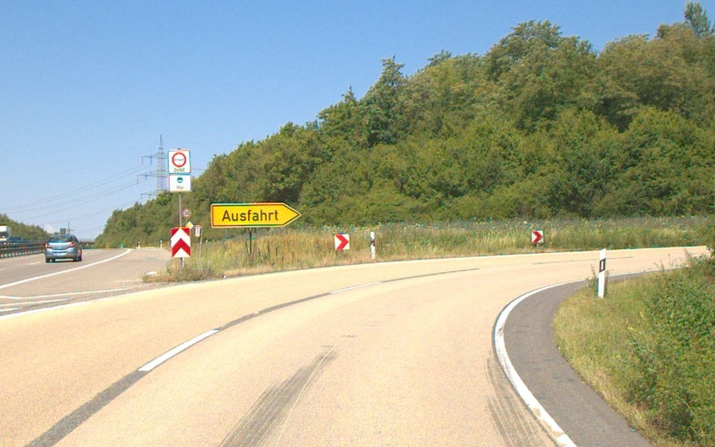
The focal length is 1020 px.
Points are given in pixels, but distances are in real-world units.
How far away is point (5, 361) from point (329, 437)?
5033 millimetres

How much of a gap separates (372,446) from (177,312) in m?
9.78

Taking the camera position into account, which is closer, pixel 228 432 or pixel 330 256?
pixel 228 432

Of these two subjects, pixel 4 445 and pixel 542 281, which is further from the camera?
pixel 542 281

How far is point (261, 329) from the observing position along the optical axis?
1404cm

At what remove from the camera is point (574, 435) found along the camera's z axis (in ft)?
25.3

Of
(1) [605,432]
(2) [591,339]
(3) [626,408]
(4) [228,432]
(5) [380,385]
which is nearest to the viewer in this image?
(4) [228,432]

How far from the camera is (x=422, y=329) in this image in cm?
1462

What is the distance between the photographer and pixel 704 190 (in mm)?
23111

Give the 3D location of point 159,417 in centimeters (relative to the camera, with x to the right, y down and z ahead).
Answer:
(-154, 144, 788)

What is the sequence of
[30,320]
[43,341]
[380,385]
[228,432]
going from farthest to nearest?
[30,320] → [43,341] → [380,385] → [228,432]

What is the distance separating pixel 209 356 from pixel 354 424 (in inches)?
150

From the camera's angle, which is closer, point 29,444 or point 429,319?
point 29,444

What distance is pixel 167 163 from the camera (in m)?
26.6

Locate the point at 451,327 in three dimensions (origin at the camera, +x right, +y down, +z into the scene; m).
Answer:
(1.40, 1.47, 15.18)

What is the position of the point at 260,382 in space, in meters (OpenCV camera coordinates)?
(-0.93, 1.45, 9.70)

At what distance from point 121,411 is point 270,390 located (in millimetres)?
1661

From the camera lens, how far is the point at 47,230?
53.7 meters

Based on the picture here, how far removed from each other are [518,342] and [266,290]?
29.5ft

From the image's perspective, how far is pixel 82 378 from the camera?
9740 mm

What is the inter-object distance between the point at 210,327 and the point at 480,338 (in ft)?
12.5

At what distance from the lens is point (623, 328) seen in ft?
54.5

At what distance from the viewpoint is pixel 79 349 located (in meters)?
11.9
